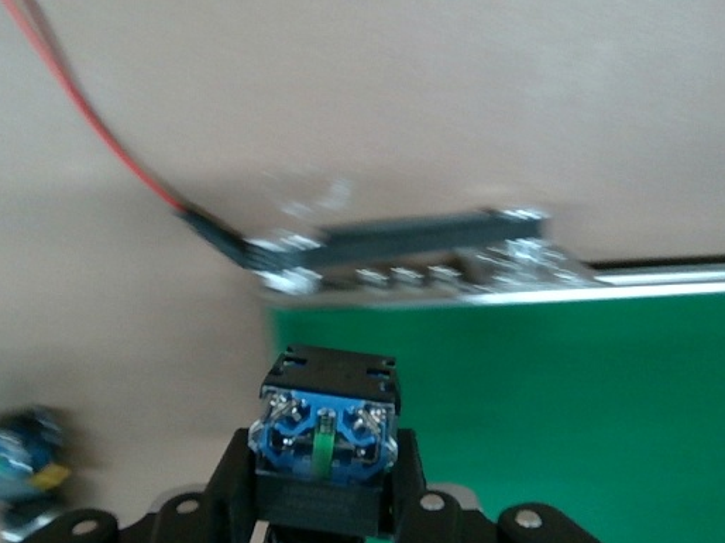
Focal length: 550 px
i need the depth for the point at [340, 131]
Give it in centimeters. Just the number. 26.2
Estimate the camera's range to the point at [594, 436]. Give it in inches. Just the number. 8.9
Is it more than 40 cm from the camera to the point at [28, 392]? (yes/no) No
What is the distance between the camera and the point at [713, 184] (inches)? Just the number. 10.3
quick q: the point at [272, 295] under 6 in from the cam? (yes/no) No
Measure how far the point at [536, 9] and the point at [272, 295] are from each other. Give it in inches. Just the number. 6.8
